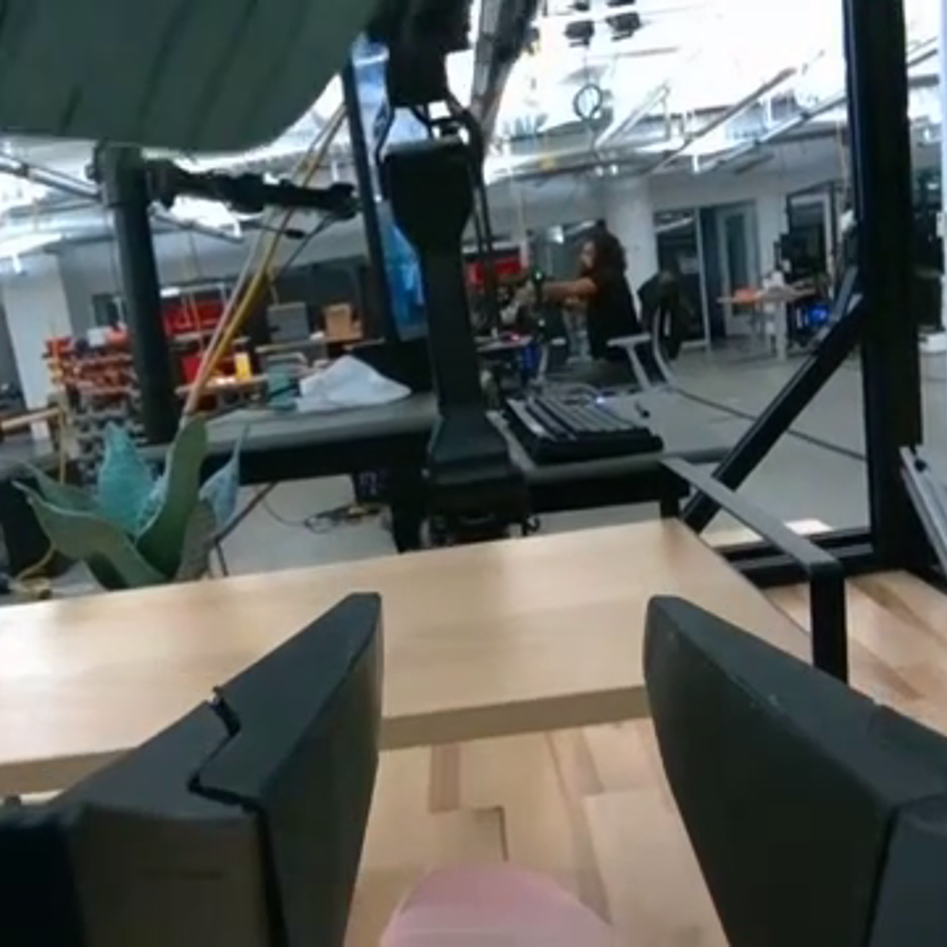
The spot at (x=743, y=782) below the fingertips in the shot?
Yes.

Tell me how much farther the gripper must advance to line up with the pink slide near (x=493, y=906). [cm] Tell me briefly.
19.8 centimeters or so.

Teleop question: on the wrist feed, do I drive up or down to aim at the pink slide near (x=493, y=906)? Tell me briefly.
Down, as the camera sees it.

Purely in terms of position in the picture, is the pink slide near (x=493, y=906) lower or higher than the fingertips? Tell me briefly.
The pink slide near (x=493, y=906) is lower in the picture.

